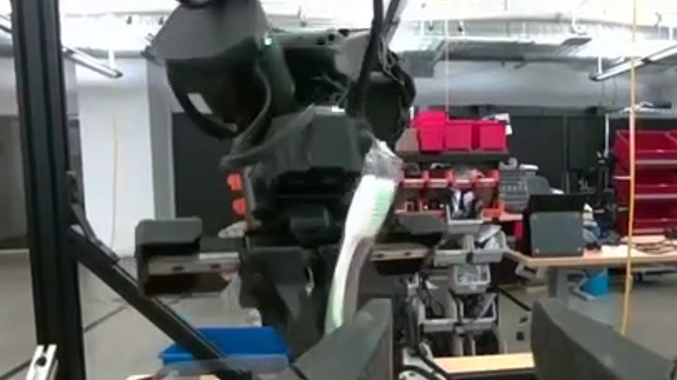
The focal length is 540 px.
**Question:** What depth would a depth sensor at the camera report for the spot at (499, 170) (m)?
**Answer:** 2.29

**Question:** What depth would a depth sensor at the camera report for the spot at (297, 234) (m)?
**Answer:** 0.31

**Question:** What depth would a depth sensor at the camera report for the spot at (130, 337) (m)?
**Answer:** 3.56

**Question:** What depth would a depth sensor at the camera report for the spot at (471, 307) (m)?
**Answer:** 2.18

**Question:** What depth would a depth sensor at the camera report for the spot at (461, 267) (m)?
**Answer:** 2.14

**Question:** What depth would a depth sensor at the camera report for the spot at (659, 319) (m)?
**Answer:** 3.29

